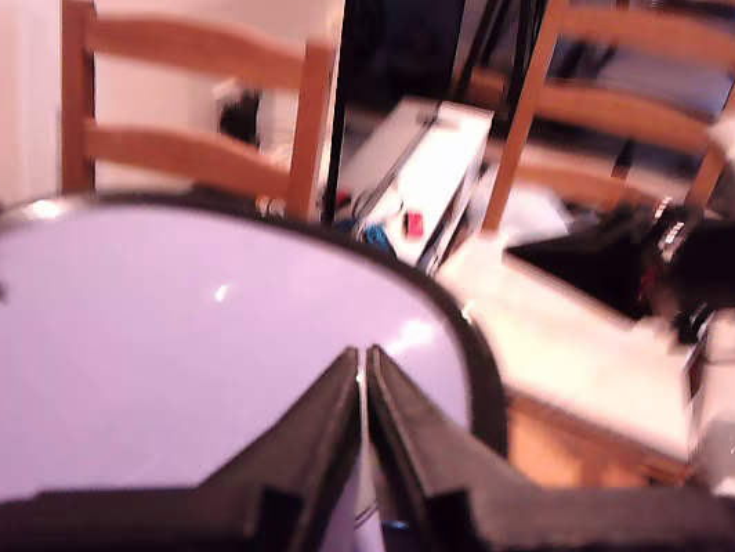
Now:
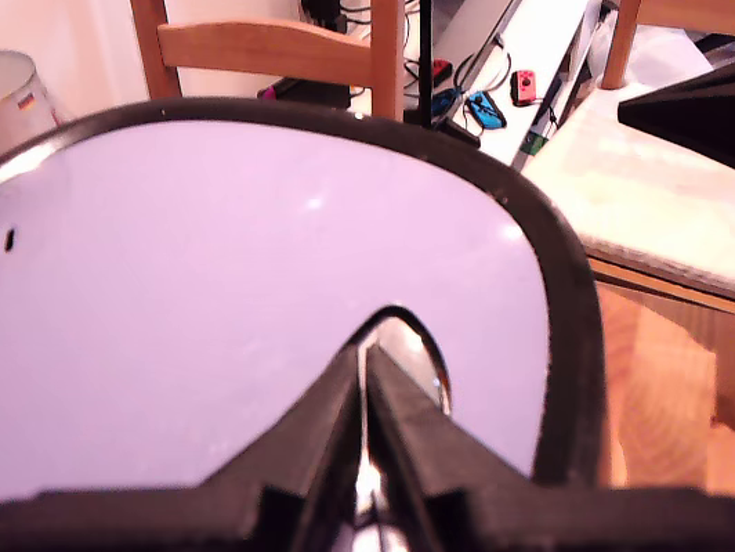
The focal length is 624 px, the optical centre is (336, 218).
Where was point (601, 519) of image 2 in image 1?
on the gripper
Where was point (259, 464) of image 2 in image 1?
on the gripper
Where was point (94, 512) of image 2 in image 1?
on the gripper
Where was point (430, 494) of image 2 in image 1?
on the gripper
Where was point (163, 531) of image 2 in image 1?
on the gripper
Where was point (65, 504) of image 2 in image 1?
on the gripper
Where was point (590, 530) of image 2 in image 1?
on the gripper
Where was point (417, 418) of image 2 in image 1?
on the gripper
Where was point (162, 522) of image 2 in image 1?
on the gripper
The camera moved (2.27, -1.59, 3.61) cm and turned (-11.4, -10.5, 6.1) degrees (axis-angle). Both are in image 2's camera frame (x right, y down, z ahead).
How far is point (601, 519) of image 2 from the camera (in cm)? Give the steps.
In image 1: it moves with the camera, so can't triangulate
Depth ~ 5.3 cm
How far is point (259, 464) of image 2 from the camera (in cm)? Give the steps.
In image 1: it moves with the camera, so can't triangulate
Depth ~ 8.5 cm
